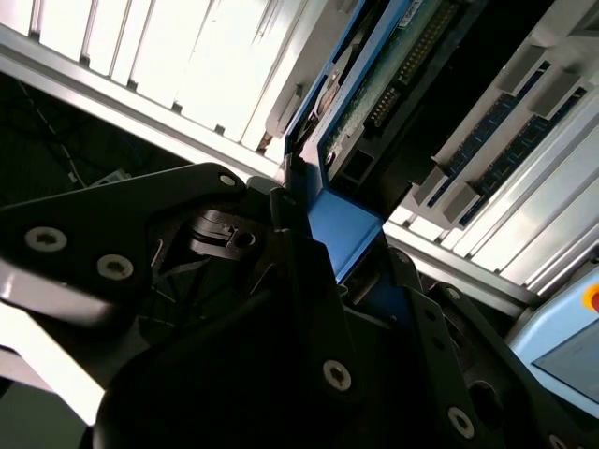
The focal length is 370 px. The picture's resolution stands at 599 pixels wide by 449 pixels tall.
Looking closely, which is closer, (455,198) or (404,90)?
(404,90)

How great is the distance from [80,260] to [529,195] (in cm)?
38.5

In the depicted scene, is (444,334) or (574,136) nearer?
(444,334)

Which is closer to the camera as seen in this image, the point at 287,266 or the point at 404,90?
the point at 287,266

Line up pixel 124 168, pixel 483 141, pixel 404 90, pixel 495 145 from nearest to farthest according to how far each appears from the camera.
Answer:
pixel 404 90
pixel 483 141
pixel 495 145
pixel 124 168

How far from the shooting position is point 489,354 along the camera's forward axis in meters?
0.10

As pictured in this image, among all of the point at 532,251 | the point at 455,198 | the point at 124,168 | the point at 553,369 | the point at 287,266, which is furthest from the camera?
the point at 124,168

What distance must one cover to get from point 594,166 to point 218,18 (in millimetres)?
351

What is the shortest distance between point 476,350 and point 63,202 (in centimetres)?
11.0

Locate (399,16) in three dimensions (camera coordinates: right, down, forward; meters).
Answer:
(0.036, -0.073, 0.130)

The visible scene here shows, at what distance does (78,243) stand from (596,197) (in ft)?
1.41

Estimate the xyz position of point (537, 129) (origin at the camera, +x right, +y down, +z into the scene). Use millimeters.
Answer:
(192, -75, 294)

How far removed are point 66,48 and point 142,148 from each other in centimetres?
95.9

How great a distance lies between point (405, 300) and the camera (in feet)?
0.33

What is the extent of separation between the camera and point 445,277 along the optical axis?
396mm

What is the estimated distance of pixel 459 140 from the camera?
0.32 metres

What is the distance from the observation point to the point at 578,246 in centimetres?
37.5

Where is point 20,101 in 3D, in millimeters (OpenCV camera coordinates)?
(-857, -374, 1128)

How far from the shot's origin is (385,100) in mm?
114

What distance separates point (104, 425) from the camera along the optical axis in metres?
0.05

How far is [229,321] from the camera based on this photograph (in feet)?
0.24

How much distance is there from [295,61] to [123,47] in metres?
0.14

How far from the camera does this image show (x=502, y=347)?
10.4 centimetres
